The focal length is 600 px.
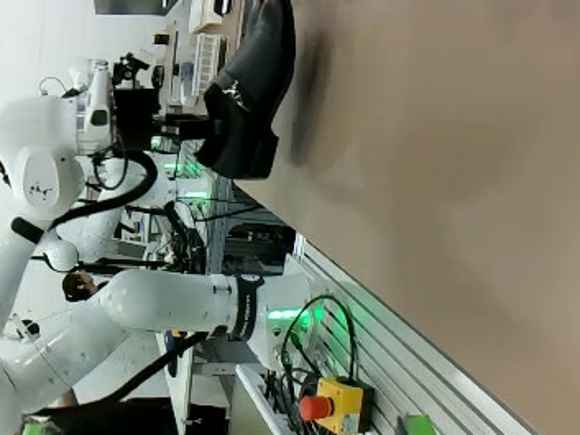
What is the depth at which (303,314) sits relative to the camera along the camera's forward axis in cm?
109.3

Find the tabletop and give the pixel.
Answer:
(534, 161)

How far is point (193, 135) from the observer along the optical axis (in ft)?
2.735

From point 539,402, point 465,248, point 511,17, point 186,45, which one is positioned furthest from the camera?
point 186,45

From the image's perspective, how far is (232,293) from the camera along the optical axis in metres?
1.082

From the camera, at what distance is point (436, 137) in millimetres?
532

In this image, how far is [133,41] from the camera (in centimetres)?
485.0

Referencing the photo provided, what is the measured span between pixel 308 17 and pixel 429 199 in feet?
1.492

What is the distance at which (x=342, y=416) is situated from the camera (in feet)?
2.782

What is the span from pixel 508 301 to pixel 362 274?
0.826ft

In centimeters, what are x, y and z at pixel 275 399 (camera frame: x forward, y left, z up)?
(118.8, 2.6, -37.5)

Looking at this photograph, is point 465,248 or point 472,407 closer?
point 465,248

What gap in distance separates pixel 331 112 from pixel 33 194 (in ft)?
1.416

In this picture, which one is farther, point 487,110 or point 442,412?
point 442,412

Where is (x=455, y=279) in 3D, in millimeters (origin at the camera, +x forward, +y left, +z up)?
(487, -141, -50)

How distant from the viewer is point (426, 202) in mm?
542

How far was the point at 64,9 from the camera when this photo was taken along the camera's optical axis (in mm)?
4592

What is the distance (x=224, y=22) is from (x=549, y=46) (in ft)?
6.558
